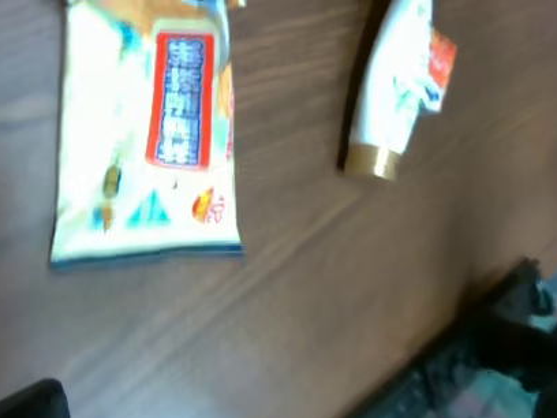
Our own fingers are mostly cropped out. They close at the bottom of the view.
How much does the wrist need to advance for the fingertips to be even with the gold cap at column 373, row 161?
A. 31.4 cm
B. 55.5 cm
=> A
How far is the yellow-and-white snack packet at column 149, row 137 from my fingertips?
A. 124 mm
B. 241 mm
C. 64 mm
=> B
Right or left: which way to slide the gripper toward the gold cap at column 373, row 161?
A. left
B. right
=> B
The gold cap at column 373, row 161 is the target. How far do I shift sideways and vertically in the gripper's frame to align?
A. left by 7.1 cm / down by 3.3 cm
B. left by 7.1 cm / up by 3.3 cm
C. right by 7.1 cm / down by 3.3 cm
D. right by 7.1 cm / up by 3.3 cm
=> C
